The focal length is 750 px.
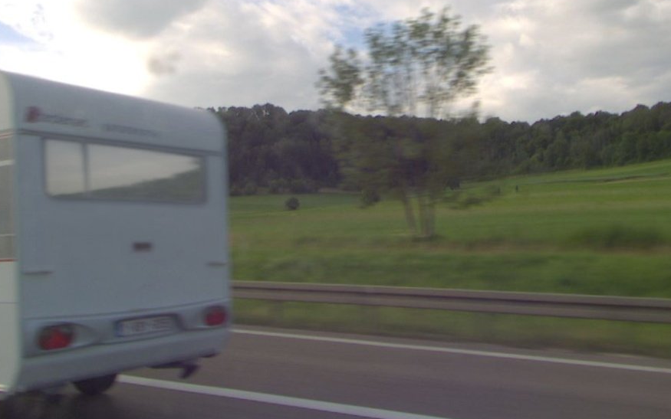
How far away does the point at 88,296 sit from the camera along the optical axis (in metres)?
4.39

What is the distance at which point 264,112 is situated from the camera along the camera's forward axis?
17.7 feet

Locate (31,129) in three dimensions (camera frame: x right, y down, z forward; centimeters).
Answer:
(-189, -48, 472)

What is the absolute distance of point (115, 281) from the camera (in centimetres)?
429

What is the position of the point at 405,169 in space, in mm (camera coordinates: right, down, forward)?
(2974, -1618, 31965)

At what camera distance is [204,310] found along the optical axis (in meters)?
4.65

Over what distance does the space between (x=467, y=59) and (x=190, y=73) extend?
25633mm

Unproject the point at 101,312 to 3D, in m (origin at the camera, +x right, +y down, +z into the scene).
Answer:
(-1.34, 0.57, 4.34)

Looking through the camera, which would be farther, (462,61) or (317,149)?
(462,61)

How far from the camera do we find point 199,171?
486 cm

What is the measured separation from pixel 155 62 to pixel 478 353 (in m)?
6.72

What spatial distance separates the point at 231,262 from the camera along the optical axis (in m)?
4.93

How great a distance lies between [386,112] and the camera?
33125mm

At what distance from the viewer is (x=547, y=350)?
34.2 ft

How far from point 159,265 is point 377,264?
1564cm

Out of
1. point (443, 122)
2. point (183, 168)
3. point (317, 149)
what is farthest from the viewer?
point (443, 122)

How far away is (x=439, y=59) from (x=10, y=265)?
1025 inches

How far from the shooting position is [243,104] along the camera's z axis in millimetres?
5157

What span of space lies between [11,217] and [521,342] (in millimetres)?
7820

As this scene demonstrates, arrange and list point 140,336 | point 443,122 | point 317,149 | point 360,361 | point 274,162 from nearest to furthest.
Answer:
point 140,336
point 274,162
point 317,149
point 360,361
point 443,122

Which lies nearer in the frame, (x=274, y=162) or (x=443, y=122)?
(x=274, y=162)

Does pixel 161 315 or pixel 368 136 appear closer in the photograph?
pixel 161 315

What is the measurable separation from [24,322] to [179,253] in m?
1.11
